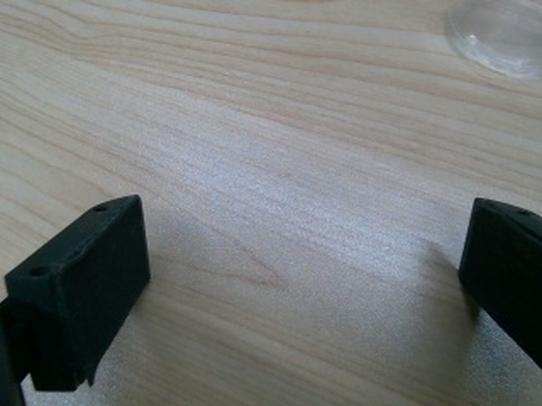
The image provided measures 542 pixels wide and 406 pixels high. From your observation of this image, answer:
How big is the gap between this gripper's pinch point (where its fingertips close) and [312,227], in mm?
6

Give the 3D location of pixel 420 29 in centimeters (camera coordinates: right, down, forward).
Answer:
(5.9, -6.9, 14.4)

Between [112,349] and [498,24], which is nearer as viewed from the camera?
[112,349]

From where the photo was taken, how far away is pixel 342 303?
0.097 meters

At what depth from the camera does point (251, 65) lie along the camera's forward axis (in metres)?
0.135

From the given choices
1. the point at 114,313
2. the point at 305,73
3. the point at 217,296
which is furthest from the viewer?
the point at 305,73

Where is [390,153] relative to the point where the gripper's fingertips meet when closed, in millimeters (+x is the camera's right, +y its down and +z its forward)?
(29, -23, 6)

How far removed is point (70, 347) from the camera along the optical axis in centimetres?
6.0

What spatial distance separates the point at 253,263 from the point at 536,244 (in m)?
0.065

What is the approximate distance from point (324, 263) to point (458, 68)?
9.2 centimetres

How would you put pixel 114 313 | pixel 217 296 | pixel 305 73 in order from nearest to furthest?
1. pixel 114 313
2. pixel 217 296
3. pixel 305 73

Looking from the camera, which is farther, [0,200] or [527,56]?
[527,56]

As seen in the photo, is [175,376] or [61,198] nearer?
[175,376]

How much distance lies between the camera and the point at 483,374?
0.296ft

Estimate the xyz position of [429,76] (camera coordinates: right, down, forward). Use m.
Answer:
(0.058, -0.046, 0.133)

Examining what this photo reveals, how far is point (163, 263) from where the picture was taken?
102 mm

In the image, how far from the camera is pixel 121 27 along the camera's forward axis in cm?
14.4

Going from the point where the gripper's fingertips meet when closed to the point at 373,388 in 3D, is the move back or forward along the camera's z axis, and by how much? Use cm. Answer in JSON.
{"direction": "back", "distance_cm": 2.4}

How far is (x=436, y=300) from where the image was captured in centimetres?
9.8

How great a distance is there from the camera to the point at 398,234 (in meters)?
0.106

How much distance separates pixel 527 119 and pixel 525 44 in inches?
1.27

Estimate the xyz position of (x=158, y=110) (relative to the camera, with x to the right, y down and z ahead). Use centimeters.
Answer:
(-3.8, -3.2, 12.5)

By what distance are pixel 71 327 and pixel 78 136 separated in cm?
8.0

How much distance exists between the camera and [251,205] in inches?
4.32

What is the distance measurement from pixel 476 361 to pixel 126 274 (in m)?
0.087

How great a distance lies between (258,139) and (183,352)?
67 millimetres

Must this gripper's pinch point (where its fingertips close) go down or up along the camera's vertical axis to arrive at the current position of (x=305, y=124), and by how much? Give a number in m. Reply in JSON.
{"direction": "up", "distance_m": 0.033}
